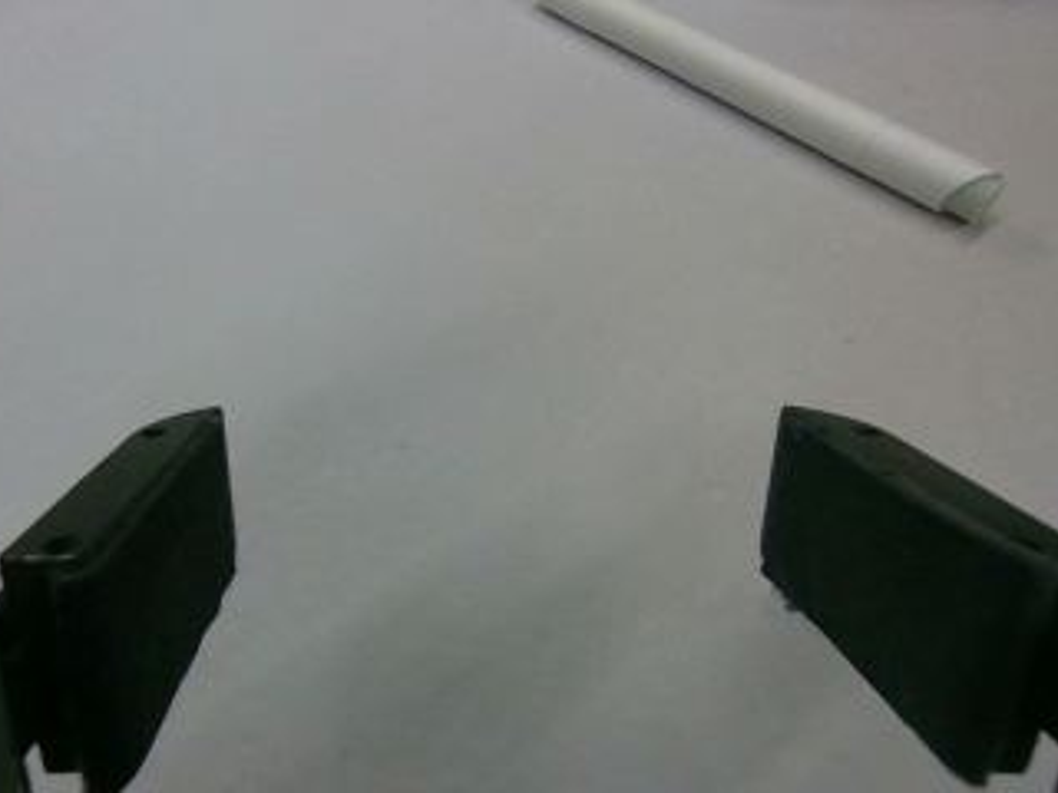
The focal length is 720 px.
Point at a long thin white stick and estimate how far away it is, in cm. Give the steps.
Position in the image: (775, 100)
Endpoints: (758, 121), (783, 70)
Apparent size = sqrt((783 - 758)**2 + (121 - 70)**2) = 57 px
Physical size ~ 1.5 cm
Distance = focal length * physical size / apparent size = 720 * 1.5 / 57 = 18.9 cm
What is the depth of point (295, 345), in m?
0.171
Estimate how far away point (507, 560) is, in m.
0.137
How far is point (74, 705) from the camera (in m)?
0.065
